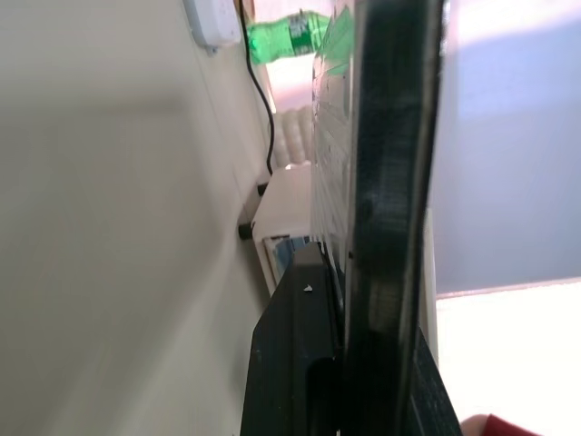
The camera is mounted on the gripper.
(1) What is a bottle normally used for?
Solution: Holding drinks or other liquids
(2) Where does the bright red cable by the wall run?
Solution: The cable is black, not red; it runs down beside the pale surface.
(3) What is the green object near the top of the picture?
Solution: It is a green plastic bottle lying sideways in the view.
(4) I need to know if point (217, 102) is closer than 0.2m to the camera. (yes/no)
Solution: no
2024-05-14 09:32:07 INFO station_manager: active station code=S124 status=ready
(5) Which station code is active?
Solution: The active station code is S124.
